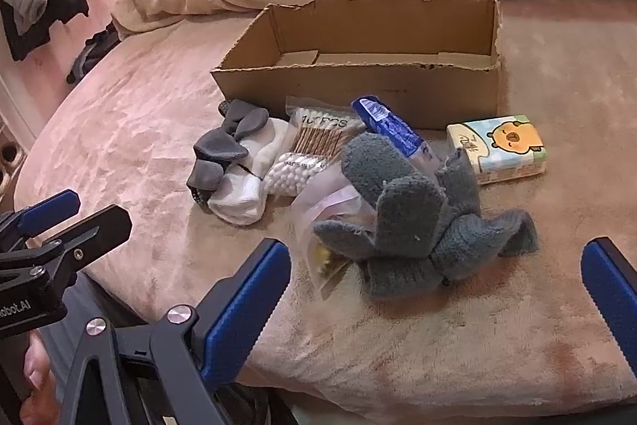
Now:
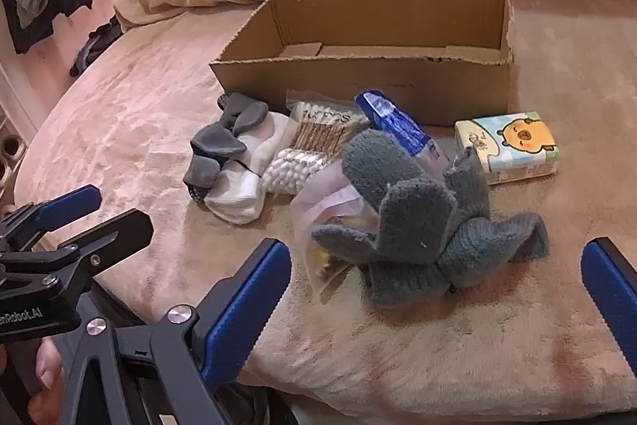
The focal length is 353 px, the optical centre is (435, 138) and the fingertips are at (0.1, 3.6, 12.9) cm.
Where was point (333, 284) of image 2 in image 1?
[333, 280]
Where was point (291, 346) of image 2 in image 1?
[294, 341]
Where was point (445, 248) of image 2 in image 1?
[438, 243]
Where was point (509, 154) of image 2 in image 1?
[499, 155]
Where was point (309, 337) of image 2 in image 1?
[310, 331]
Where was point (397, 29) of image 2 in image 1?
[392, 37]
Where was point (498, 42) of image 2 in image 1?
[488, 48]
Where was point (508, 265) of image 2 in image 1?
[499, 259]
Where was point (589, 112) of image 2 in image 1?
[578, 114]
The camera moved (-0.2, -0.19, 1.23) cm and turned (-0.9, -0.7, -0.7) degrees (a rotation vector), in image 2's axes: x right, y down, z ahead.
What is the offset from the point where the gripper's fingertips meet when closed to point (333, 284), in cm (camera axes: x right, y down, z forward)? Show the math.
Same point in image 1: (333, 280)
Lens distortion: large, but it mostly cancels out here
Without the rotation = (333, 280) rotated by (0.9, 0.7, 0.7) degrees = (337, 272)
Parallax in y = 272 - 284 = -12 px
Pixels from centre = 272 - 138 = 134 px
Depth = (focal length * move down - pixels from centre * move ahead) / parallax = (353 * (-0.19) - 134 * 1.23) / (-12) = (-67.07 - 164.82) / (-12) = -231.89 / (-12) = 19.3 cm
Right of the camera ≈ -6.1 cm
Down from the camera ≈ 8.8 cm
Offset = (right, down, depth) - fingertips = (-6.1, 8.8, 19.3) - (0.1, 3.6, 12.9) = (-6.2, 5.2, 6.4) cm
Between the fingers? no
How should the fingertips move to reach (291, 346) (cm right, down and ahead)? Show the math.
Same point in image 1: (294, 341)
Lens distortion: too large to triangulate
Estimated depth ≈ 18.0 cm
Right of the camera ≈ -9.0 cm
Down from the camera ≈ 13.1 cm
Offset = (right, down, depth) - fingertips = (-9.0, 13.1, 18.0) - (0.1, 3.6, 12.9) = (-9.1, 9.5, 5.1) cm
Between the fingers? no
